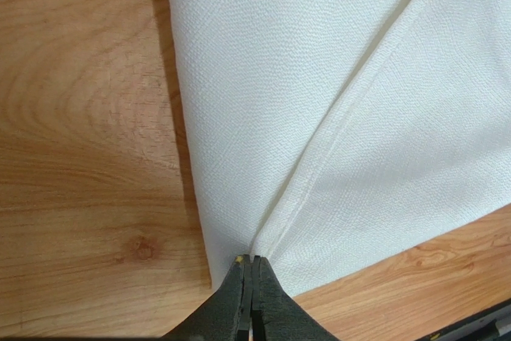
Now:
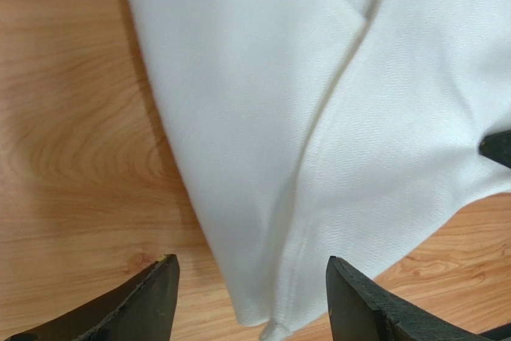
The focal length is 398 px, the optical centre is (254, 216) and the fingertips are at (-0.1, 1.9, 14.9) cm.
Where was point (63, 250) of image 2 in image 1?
[36, 231]
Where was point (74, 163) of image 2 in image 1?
[58, 107]
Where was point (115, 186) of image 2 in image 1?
[114, 145]
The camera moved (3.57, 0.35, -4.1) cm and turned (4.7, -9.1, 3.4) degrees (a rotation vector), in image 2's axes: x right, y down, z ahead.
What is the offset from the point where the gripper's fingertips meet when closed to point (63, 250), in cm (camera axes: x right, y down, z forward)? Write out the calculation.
Same point in image 1: (36, 231)
Lens distortion: small
With the camera's turn undone = (36, 231) rotated by (-4.7, 9.1, -3.4) degrees = (113, 272)
Parallax in x = 113 - 63 = 50 px
Pixels from centre = 113 - 254 = -141 px
Depth = (focal length · move right - pixels from centre · move ahead) / parallax = (398 · 3.57 - (-141) · (-4.1)) / 50 = (1420.86 - 578.1) / 50 = 842.76 / 50 = 16.9 cm
Right of the camera = (x - centre x) · depth / focal length = (63 - 254) · 16.9 / 398 = -8.1 cm
Down from the camera = (y - centre y) · depth / focal length = (250 - 216) · 16.9 / 398 = 1.4 cm
From the fingertips = (right, down, depth) - fingertips = (-8.1, 1.4, 16.9) - (-0.1, 1.9, 14.9) = (-8.0, -0.5, 2.0) cm
Would the fingertips close on that exact spot? no
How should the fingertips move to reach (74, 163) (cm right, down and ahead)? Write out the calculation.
Same point in image 1: (58, 107)
Lens distortion: small
With the camera's turn undone = (58, 107) rotated by (-4.7, 9.1, -3.4) degrees = (129, 156)
Parallax in x = 129 - 74 = 55 px
Pixels from centre = 129 - 254 = -125 px
Depth = (focal length · move right - pixels from centre · move ahead) / parallax = (398 · 3.57 - (-125) · (-4.1)) / 55 = (1420.86 - 512.5) / 55 = 908.36 / 55 = 16.5 cm
Right of the camera = (x - centre x) · depth / focal length = (74 - 254) · 16.5 / 398 = -7.5 cm
Down from the camera = (y - centre y) · depth / focal length = (163 - 216) · 16.5 / 398 = -2.2 cm
From the fingertips = (right, down, depth) - fingertips = (-7.5, -2.2, 16.5) - (-0.1, 1.9, 14.9) = (-7.4, -4.1, 1.6) cm
Would the fingertips close on that exact spot? no
